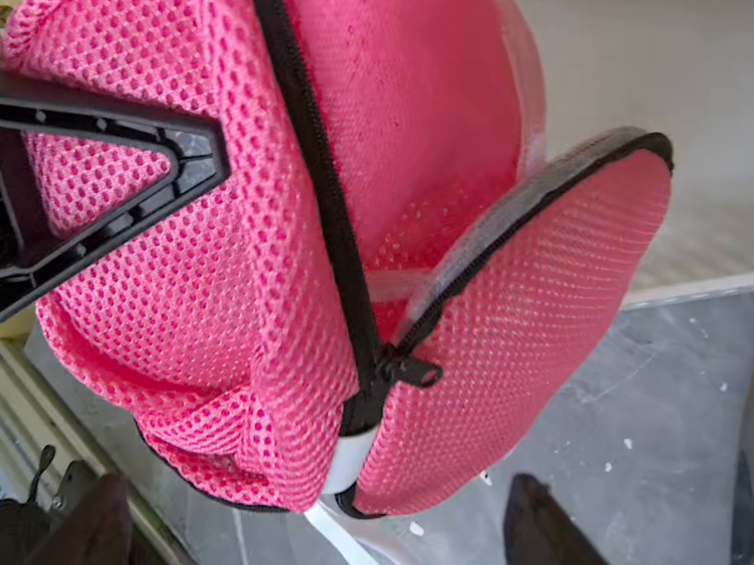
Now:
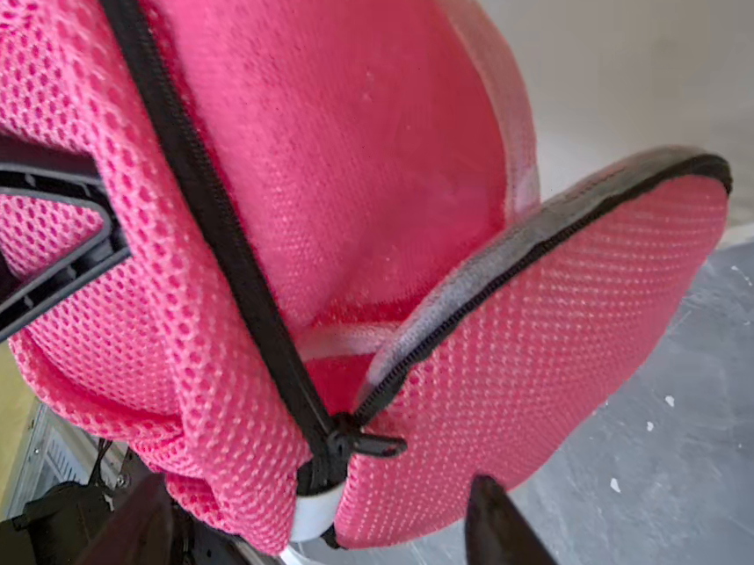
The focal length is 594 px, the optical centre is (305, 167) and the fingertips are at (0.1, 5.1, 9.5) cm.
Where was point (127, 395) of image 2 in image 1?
[153, 364]
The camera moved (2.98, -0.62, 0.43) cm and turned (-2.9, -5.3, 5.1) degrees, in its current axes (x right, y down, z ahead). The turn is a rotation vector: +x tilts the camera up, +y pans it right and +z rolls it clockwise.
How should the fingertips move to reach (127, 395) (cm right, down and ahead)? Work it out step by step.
Same point in image 1: (153, 364)
Lens distortion: small
Without the rotation = (153, 364) rotated by (2.9, 5.3, -5.1) degrees = (228, 338)
Shift in x = 228 - 127 = 101 px
Pixels from centre = 228 - 305 = -77 px
Depth = (focal length · move right - pixels from centre · move ahead) / shift = (594 · 2.98 - (-77) · 0.43) / 101 = (1770.12 - (-33.11)) / 101 = 1803.23 / 101 = 17.9 cm
Right of the camera ≈ -5.4 cm
Down from the camera ≈ 6.4 cm
From the fingertips = (right, down, depth) - fingertips = (-5.4, 6.4, 17.9) - (0.1, 5.1, 9.5) = (-5.5, 1.3, 8.4) cm
Would the fingertips close on that exact spot? no
